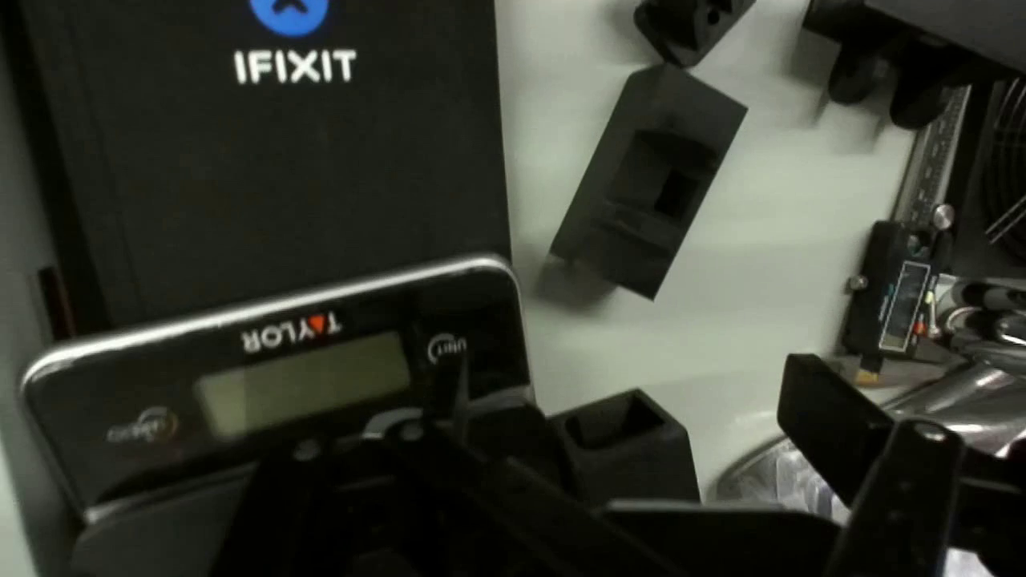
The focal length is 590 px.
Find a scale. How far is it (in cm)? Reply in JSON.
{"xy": [165, 401], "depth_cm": 17.5}
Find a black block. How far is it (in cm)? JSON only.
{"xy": [671, 129], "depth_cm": 20.0}
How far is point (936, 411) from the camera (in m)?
0.281
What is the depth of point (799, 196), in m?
0.251
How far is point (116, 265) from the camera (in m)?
0.173
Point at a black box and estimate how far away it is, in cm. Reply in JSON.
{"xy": [265, 131], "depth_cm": 17.3}
